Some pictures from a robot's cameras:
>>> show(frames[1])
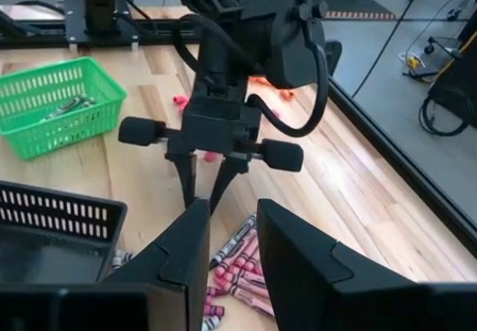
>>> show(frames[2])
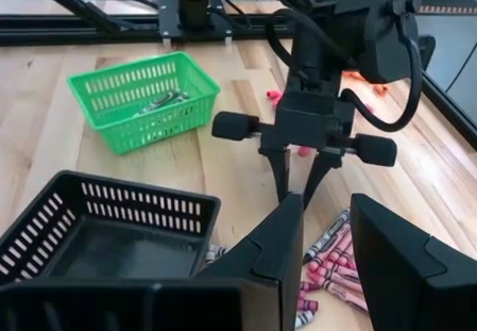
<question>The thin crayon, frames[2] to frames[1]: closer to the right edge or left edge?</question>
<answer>left edge</answer>
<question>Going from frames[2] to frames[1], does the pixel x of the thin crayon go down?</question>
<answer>yes</answer>
